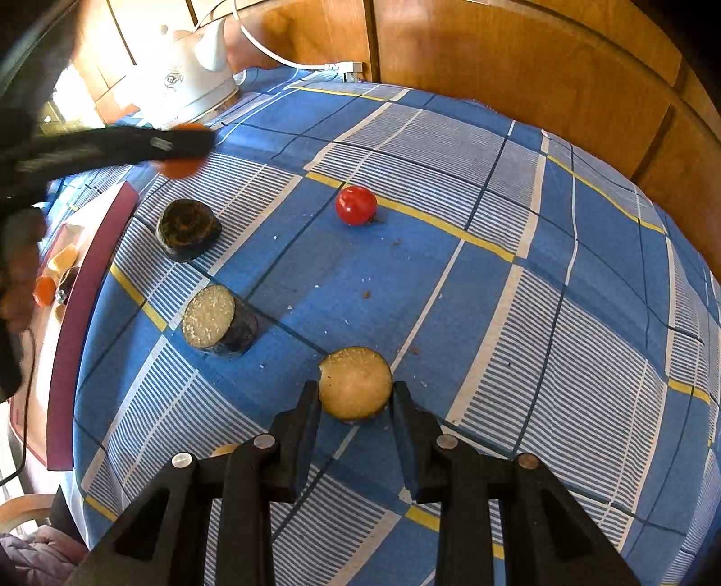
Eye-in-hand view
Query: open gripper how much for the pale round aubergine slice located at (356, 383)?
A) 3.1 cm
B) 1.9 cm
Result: A
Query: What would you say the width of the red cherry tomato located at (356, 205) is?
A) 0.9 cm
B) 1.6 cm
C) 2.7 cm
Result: C
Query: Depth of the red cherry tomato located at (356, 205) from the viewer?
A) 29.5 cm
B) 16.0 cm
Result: B
